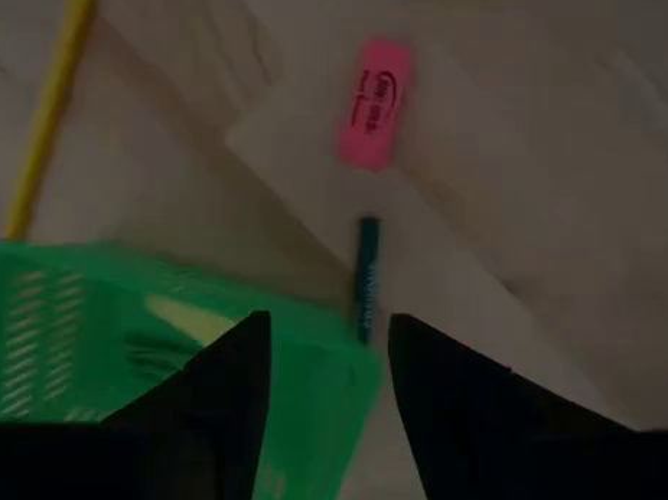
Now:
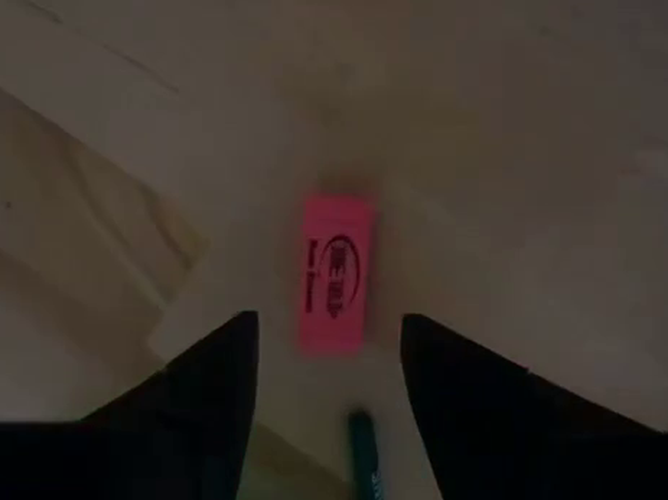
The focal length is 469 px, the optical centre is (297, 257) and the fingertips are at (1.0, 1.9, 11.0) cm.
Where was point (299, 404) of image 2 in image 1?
[327, 203]
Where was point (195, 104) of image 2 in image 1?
out of view
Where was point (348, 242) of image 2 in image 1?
[391, 77]
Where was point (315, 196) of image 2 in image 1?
[372, 41]
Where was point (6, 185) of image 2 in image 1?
out of view
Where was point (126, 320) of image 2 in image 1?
[213, 118]
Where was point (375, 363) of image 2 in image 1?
[393, 183]
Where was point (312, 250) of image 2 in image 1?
[364, 79]
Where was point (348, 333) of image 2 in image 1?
[377, 152]
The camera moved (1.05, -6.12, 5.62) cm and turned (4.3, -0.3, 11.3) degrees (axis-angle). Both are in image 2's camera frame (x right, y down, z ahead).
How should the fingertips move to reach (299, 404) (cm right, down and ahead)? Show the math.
Match in image 1: (327, 203)
Lens distortion: small
With the camera's turn undone = (327, 203) rotated by (-4.3, 0.3, -11.3) degrees = (322, 233)
Parallax in y = 233 − 404 = -171 px
Pixels from centre = 233 − 257 = -24 px
Depth = (focal length × move down − pixels from centre × move ahead) / parallax = (469 × (-6.12) − (-24) × 5.62) / (-171) = (-2870.28 − (-134.88)) / (-171) = -2735.4 / (-171) = 16.0 cm
Right of the camera = (x − centre x) × depth / focal length = (299 − 297) × 16.0 / 469 = 0.1 cm
Down from the camera = (y − centre y) × depth / focal length = (404 − 257) × 16.0 / 469 = 5.0 cm
From the fingertips = (right, down, depth) − fingertips = (0.1, 5.0, 16.0) − (1.0, 1.9, 11.0) = (-0.9, 3.1, 5.0) cm
Between the fingers? no
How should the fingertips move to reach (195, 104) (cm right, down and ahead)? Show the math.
Match in image 1: out of view, so can't triangulate
Estimated depth ≈ 14.2 cm
Right of the camera = (x − centre x) × depth / focal length = (195 − 297) × 14.2 / 469 = -3.1 cm
Down from the camera = (y − centre y) × depth / focal length = (104 − 257) × 14.2 / 469 = -4.6 cm
From the fingertips = (right, down, depth) − fingertips = (-3.1, -4.6, 14.2) − (1.0, 1.9, 11.0) = (-4.1, -6.5, 3.2) cm
Between the fingers? no
